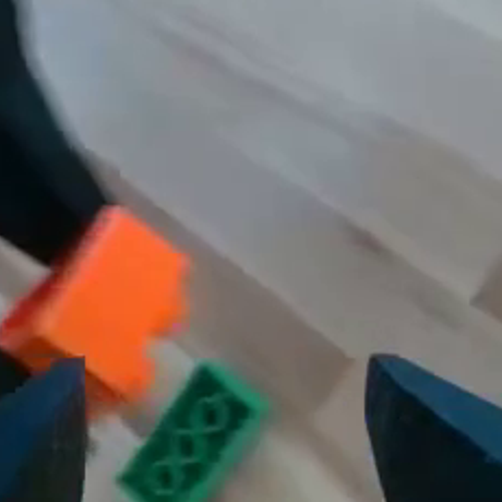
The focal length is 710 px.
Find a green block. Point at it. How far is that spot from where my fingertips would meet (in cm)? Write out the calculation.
Where the fingertips would meet: at (235, 385), depth ≈ 10.9 cm
Green block: at (182, 465), depth ≈ 28.5 cm
Forward = object depth - fingertip depth = 28.5 - 10.9 = 17.6 cm
Right of the fingertips ≈ -0.4 cm
Down from the fingertips ≈ 6.3 cm
Distance = sqrt(forward^2 + right^2 + down^2) = sqrt(17.6^2 + (-0.4)^2 + 6.3^2) = 18.7 cm
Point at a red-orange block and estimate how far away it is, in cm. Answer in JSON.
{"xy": [103, 306], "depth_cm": 15.6}
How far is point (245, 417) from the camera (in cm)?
28.0
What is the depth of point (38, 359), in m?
0.153
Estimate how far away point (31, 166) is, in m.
0.166
